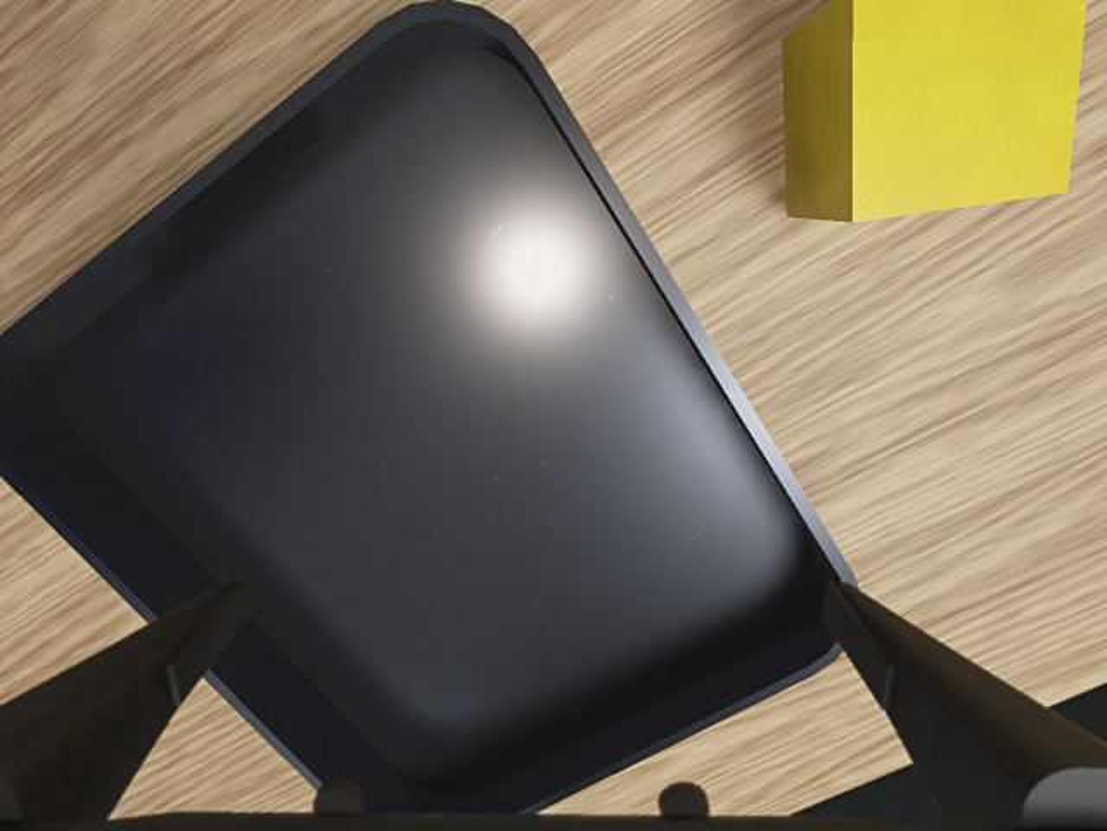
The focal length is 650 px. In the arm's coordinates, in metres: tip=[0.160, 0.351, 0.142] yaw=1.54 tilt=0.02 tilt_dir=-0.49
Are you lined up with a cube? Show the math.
Cube: pixel (929, 104)
Where the gripper would land: (552, 382)
Error right in the picture ~ 0.105 m
Error up in the picture ~ 0.095 m
Picture right, in the arm's axes = (cos(yaw), sin(yaw)) = (cos(1.54), sin(1.54)) = (0.031, 1.000)
Picture up, in the arm's axes = (-sin(yaw), cos(yaw)) = (-1.000, 0.031)
Move = error right * picture right + error up * picture up = 0.105 * (0.031, 1.000) + 0.095 * (-1.000, 0.031) = (-0.092, 0.108) m
Target = tip + move = (0.160, 0.351) + (-0.092, 0.108) = (0.068, 0.459) m
Distance to move = sqrt((-0.092)**2 + 0.108**2) = 0.142 m
Lined up (within 0.02 m)? 0.142 >= 0.02, so no
